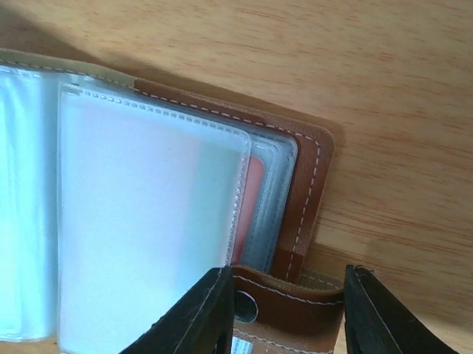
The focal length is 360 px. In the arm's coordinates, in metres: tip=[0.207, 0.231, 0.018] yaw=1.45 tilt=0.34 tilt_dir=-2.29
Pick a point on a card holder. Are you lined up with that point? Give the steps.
Card holder: pixel (305, 334)
Going straight down, the gripper lands at: (288, 286)
Offset right in the image ≈ 0.006 m
Offset up in the image ≈ -0.008 m
Image right, in the arm's axes = (cos(yaw), sin(yaw)) = (cos(1.45), sin(1.45)) = (0.121, 0.993)
Image up, in the arm's axes = (-sin(yaw), cos(yaw)) = (-0.993, 0.121)
Move = offset right * image right + offset up * image up = 0.006 * (0.121, 0.993) + (-0.008) * (-0.993, 0.121) = (0.009, 0.005) m
New position = tip + move = (0.207, 0.231) + (0.009, 0.005) = (0.216, 0.236) m
Distance to move = sqrt(0.009^2 + 0.005^2) = 0.010 m
Lined up (within 0.02 m)? 0.010 < 0.02, so yes
